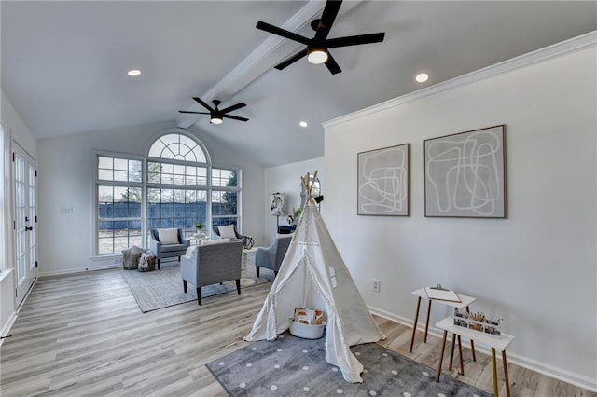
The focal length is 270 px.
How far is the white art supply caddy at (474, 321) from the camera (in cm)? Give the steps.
Endpoints: (453, 315), (500, 327)
Actual span ≈ 37.0 cm
Apparent span = √((500 - 453)² + (327 - 315)²) = 49 px
Distance from the camera = focal length · actual span / apparent span = 270 · 37.0 / 49 = 203.9 cm
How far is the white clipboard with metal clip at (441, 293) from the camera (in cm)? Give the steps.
Endpoints: (426, 293), (460, 298)
Actual span ≈ 32.2 cm
Apparent span = √((460 - 426)² + (298 - 293)²) = 34 px
Distance from the camera = focal length · actual span / apparent span = 270 · 32.2 / 34 = 255.7 cm
